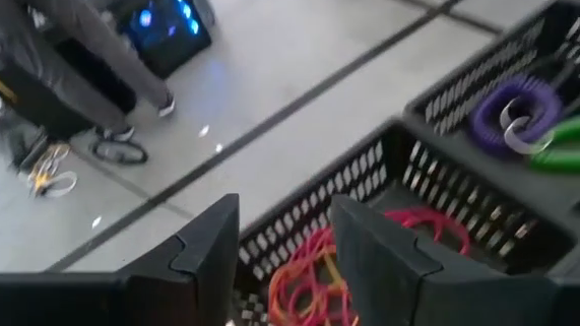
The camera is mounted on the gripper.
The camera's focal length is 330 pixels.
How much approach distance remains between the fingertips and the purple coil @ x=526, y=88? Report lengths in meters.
0.132
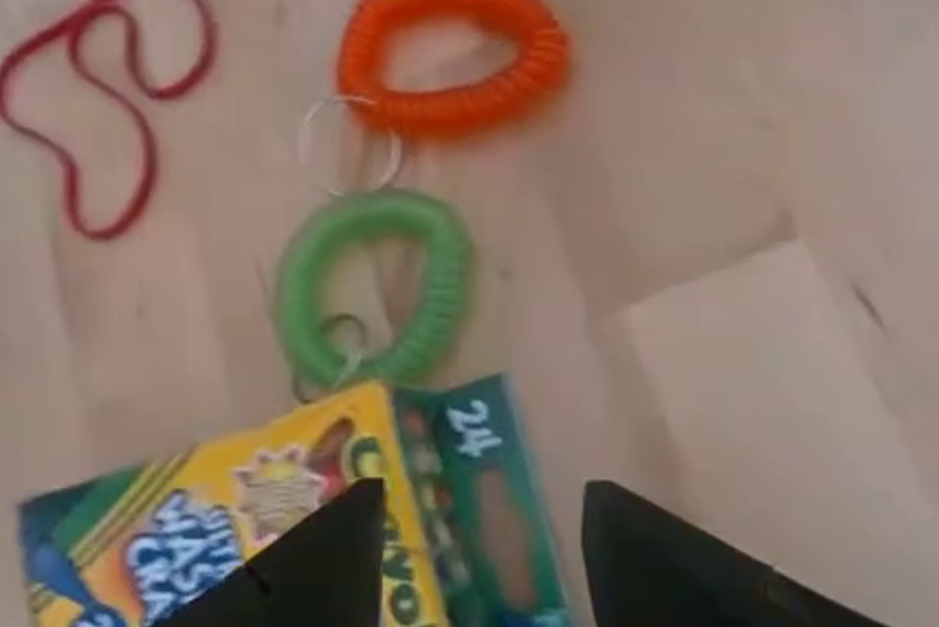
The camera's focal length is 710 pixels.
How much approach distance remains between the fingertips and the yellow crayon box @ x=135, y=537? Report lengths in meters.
0.041
